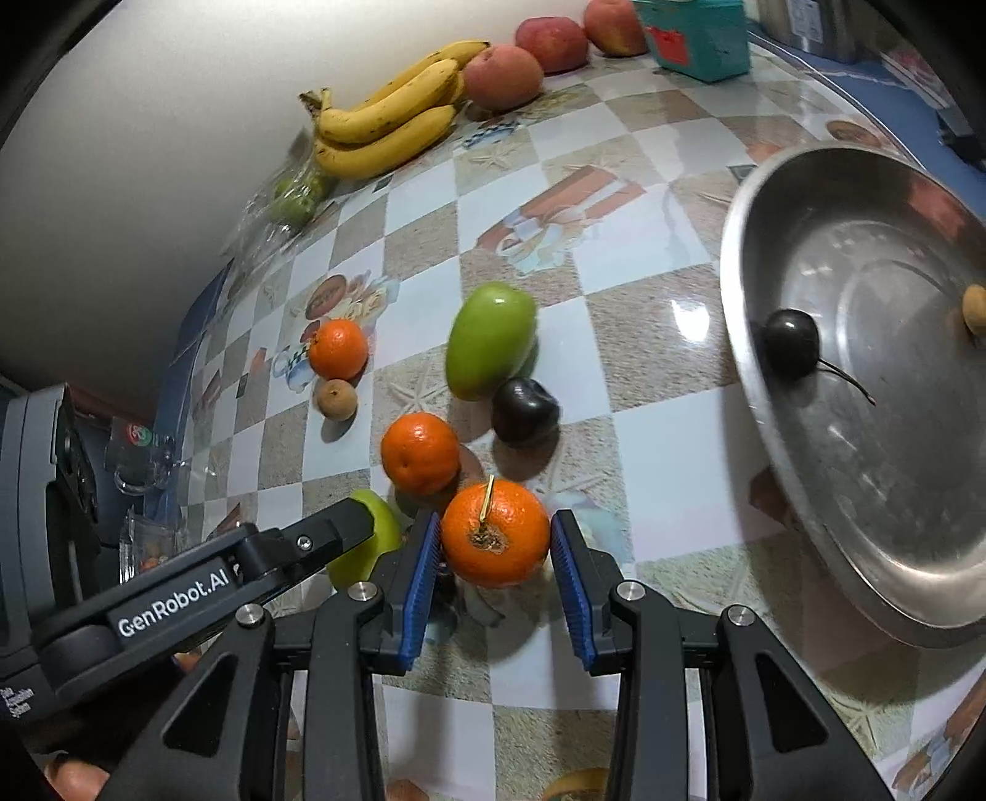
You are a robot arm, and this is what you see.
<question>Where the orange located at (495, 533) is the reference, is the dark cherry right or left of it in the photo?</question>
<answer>right</answer>
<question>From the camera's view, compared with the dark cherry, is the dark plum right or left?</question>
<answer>left</answer>
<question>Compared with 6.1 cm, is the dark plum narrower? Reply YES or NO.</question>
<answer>YES</answer>
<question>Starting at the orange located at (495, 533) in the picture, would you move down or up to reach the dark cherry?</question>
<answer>up</answer>
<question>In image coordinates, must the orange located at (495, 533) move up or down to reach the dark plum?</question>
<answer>up</answer>
